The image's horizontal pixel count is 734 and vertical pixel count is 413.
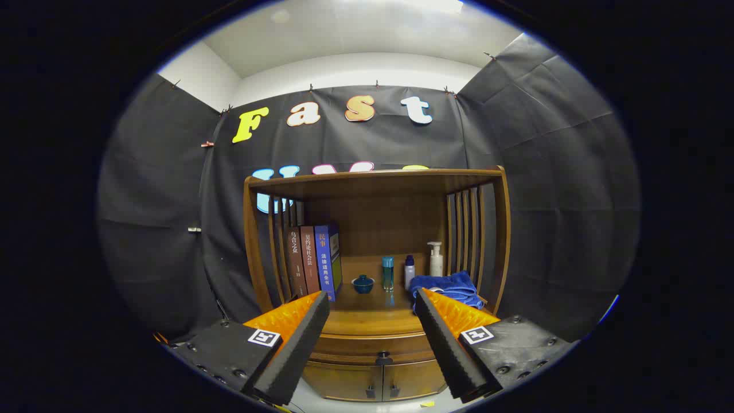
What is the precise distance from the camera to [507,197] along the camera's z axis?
0.32 meters

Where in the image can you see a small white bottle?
(409, 272)

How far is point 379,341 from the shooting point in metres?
0.30

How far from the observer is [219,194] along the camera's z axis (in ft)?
3.02

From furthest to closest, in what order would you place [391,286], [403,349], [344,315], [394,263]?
[394,263]
[391,286]
[344,315]
[403,349]

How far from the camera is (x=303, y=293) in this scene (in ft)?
1.63

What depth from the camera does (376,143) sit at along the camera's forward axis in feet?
3.42

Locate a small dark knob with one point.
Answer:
(383, 359)

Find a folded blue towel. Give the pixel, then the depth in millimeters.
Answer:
(450, 287), 407 millimeters

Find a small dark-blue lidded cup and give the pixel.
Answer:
(363, 283)

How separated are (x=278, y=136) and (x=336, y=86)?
0.62m

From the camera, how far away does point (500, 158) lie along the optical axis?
888 millimetres

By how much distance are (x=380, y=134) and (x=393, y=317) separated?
3.507 ft

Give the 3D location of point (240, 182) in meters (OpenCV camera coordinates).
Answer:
(-0.827, -0.234, 0.969)

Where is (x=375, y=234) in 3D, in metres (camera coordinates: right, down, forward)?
(0.016, 0.086, 0.678)

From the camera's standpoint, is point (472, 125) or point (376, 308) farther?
point (472, 125)

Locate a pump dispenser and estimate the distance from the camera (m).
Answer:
(436, 259), 0.566 m

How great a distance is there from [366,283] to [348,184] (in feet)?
1.18

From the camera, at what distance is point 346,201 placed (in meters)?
0.69

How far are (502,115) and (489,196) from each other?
2.068 feet

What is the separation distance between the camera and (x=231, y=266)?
923 mm

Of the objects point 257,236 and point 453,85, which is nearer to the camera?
point 257,236
